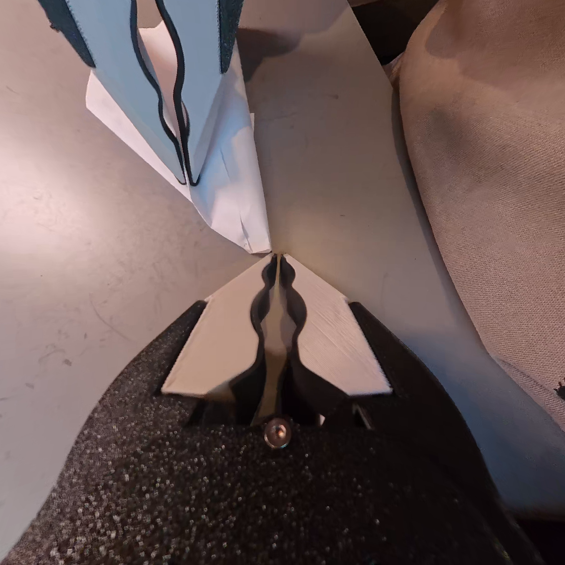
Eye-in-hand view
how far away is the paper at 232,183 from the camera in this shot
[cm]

16.1 centimeters

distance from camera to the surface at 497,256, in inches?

4.9 inches

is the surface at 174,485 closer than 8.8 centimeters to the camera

yep

